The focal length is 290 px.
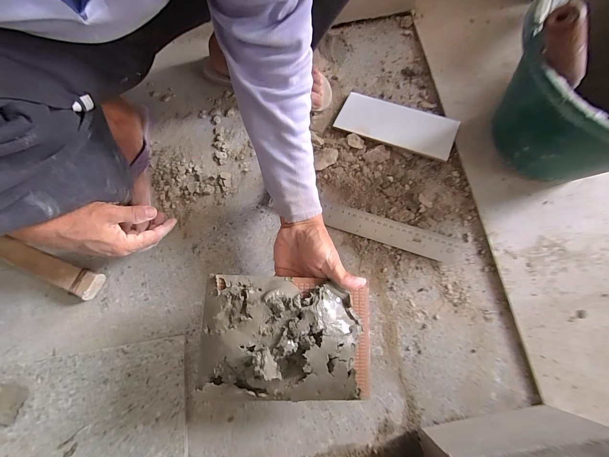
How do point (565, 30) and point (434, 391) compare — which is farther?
point (434, 391)

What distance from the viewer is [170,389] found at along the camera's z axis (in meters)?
0.39

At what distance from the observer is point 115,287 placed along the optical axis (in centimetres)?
44.6

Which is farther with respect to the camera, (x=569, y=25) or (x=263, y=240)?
(x=263, y=240)

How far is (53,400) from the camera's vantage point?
1.274ft

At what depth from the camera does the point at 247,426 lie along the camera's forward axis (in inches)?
15.11

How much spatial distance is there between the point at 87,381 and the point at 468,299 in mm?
549

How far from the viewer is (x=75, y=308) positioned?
1.447ft

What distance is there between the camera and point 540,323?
40.0 cm

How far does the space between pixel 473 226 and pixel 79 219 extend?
0.54 metres

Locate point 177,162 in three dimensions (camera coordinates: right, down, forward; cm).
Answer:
(-22.3, -11.5, 50.6)

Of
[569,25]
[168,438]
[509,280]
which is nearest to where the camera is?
[569,25]

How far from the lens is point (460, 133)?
1.577ft

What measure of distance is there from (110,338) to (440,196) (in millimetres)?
548

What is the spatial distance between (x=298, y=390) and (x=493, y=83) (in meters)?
0.57

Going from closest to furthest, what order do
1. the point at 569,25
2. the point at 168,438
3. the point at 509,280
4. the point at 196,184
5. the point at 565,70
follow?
1. the point at 569,25
2. the point at 565,70
3. the point at 168,438
4. the point at 509,280
5. the point at 196,184

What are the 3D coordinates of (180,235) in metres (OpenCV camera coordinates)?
(-0.201, 0.012, 0.467)

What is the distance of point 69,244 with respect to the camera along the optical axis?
0.34m

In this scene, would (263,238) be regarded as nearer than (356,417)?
No

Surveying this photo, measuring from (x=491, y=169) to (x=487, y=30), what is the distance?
0.931 ft

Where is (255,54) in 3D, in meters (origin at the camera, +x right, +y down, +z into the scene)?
(-0.051, -0.183, 0.302)

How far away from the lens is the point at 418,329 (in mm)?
414

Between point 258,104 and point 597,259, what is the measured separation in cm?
52.8
